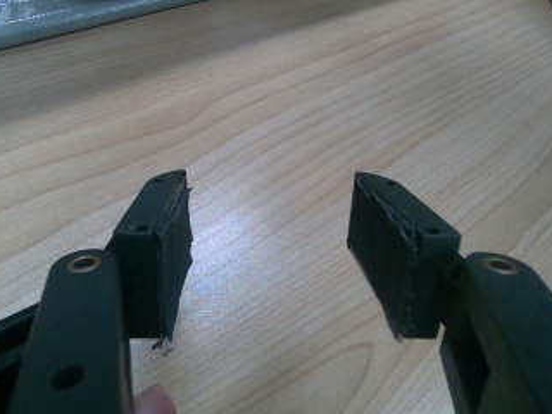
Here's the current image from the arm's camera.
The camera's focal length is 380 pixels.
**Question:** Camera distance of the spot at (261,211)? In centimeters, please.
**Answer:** 15.9 centimeters, roughly.

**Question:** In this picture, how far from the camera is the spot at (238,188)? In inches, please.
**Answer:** It's roughly 6.4 inches from the lens.

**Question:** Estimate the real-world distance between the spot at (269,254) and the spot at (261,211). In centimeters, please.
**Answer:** Just about 2.0 centimeters.

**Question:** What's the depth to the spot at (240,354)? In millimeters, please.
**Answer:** Maybe 128 millimeters.

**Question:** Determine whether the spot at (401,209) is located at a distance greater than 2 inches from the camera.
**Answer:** Yep.

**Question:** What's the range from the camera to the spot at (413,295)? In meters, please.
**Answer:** About 0.081 meters from the camera.

